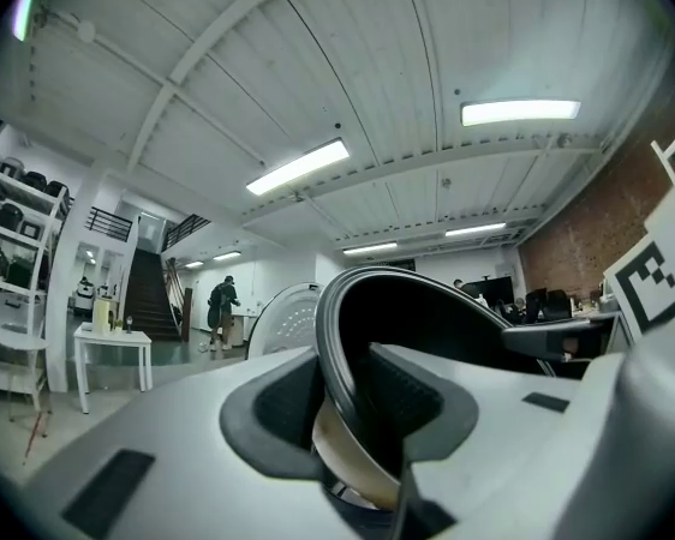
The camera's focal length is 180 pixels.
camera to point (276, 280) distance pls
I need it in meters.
~3.909 m
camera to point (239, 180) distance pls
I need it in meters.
~2.142 m
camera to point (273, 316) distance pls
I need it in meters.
~0.264 m
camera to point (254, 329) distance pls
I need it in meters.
~0.235 m
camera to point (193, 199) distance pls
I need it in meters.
~2.283 m
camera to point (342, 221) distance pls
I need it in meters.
~3.395 m
